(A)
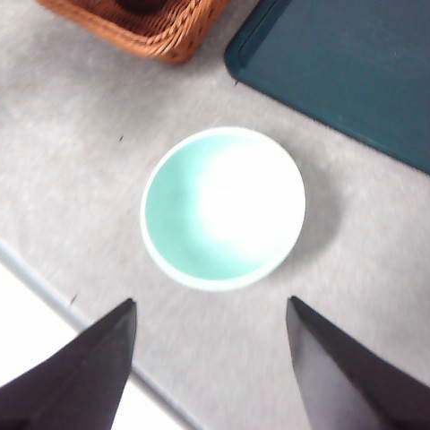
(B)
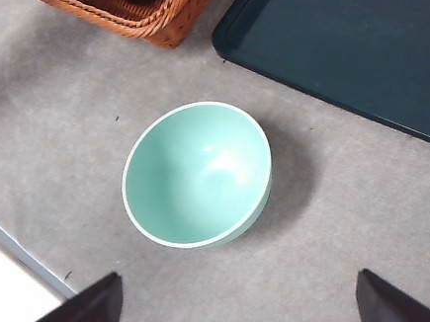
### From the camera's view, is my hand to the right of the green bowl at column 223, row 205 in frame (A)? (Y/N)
N.

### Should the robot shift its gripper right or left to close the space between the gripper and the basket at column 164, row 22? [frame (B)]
left

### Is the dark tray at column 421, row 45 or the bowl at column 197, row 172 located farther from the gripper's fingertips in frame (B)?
dark tray

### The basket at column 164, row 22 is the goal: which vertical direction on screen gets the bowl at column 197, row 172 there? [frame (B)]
up

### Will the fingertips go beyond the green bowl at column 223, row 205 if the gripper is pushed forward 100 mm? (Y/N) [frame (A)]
N.

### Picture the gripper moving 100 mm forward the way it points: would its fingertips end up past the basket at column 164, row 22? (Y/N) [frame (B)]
N.

